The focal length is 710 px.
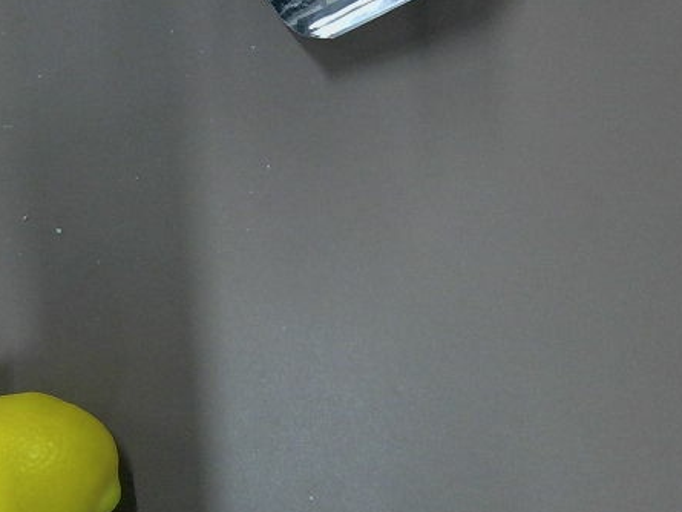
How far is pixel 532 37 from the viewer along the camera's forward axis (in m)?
0.37

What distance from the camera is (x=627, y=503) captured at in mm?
407

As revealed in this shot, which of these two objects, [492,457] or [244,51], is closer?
[244,51]

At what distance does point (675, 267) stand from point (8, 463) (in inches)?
13.91

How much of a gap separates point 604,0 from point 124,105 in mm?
258

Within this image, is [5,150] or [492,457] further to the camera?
[492,457]

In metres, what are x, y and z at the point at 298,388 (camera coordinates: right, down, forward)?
(-0.024, 0.072, 0.392)

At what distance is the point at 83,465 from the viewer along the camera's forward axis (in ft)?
1.13

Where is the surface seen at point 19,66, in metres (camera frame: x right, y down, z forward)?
(-0.173, -0.102, 0.365)

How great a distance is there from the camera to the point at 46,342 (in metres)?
0.38

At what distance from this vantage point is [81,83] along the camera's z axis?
0.37m

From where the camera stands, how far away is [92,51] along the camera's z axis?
1.199 feet

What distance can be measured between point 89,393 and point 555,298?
25.9cm

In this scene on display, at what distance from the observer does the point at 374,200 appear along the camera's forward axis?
381 mm

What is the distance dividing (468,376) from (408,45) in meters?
0.18

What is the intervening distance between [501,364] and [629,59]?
0.17 m

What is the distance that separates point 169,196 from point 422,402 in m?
0.18

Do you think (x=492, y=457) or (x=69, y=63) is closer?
(x=69, y=63)

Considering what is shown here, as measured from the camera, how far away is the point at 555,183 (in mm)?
384

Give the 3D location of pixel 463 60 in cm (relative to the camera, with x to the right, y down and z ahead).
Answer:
(6.4, -10.3, 37.4)

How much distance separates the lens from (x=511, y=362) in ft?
1.29
